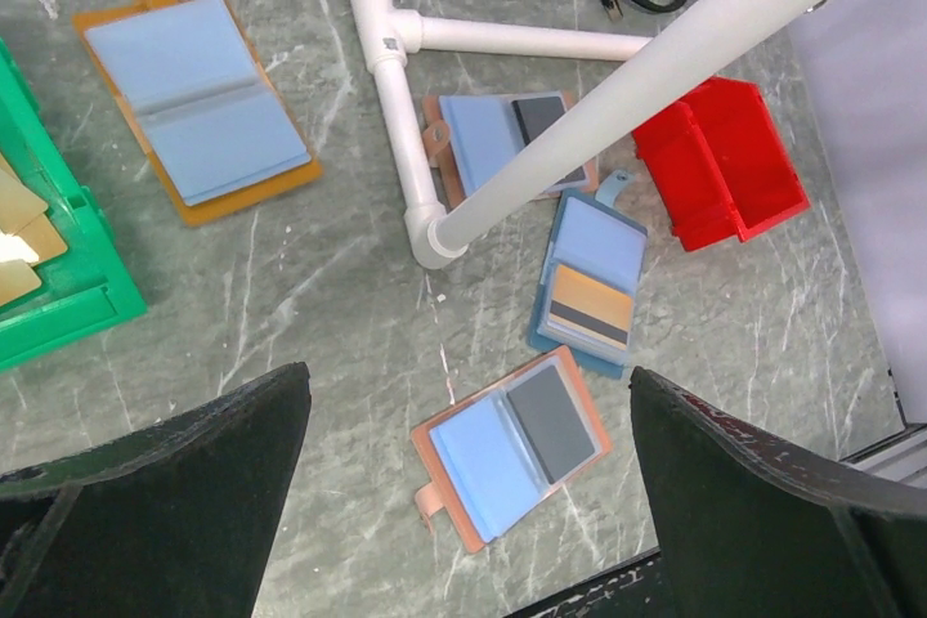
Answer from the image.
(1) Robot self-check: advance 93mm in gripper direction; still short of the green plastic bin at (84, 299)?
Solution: yes
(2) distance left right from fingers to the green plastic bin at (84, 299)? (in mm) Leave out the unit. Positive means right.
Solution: -223
